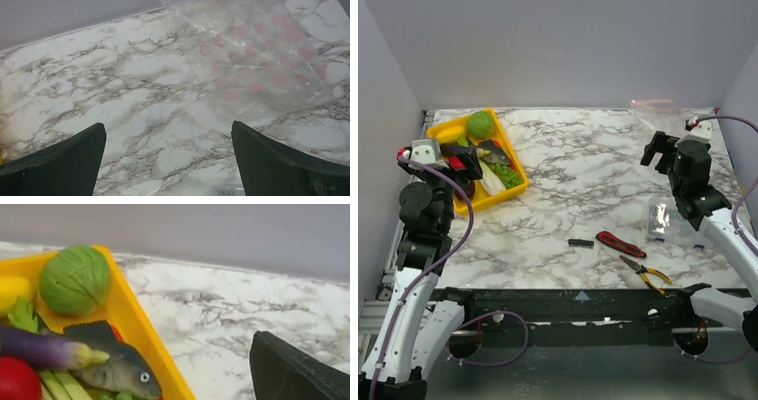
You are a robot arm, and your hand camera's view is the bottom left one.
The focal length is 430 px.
- teleop here, will the green round cabbage at x=75, y=279 fit between the pads at 7.6 in open? Write 1 for yes and 0 for no.
- 1
- If I'm looking through this camera, how far away is the grey fish at x=120, y=366 in inches? Answer in a sentence.
- Seen from the camera, the grey fish at x=120, y=366 lies at a depth of 19.3 in.
- How far do you reckon the grey fish at x=120, y=366 is from the green round cabbage at x=75, y=279 in inches? Answer in a sentence.
- The green round cabbage at x=75, y=279 lies at a distance from the grey fish at x=120, y=366 of about 5.1 in.
